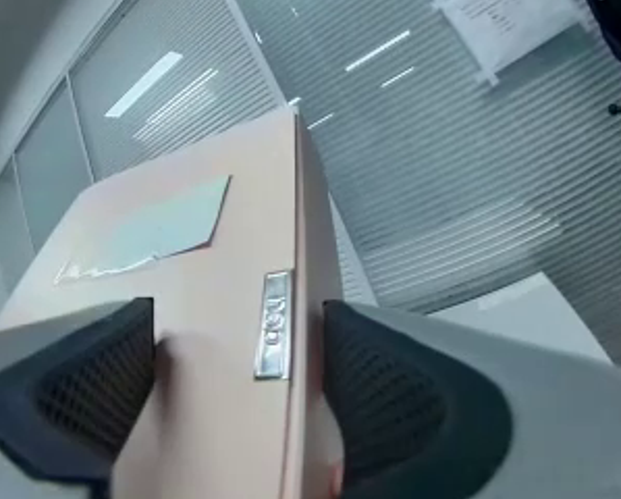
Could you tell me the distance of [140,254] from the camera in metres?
0.126

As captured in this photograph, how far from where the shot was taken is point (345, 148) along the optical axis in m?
0.850

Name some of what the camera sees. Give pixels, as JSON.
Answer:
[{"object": "flat box", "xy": [210, 460]}]

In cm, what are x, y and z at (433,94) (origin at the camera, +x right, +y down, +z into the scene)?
(32.9, -36.9, 72.7)

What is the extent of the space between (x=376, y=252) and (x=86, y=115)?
4.827 feet

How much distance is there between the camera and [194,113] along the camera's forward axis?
3.193 feet

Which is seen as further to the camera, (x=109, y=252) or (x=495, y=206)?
(x=495, y=206)

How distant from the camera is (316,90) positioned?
81.9cm

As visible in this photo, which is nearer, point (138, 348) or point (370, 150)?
point (138, 348)

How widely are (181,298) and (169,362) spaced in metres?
0.023

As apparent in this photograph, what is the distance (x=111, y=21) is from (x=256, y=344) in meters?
1.628

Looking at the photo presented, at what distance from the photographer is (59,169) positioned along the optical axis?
1368 millimetres

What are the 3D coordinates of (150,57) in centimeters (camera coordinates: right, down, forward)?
(-62.9, -75.1, 96.5)

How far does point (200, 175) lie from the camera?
0.139 m

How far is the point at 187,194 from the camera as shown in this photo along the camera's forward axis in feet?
0.442

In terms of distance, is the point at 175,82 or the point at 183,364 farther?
the point at 175,82

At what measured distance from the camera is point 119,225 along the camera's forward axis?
0.452ft

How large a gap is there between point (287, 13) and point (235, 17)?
0.191m
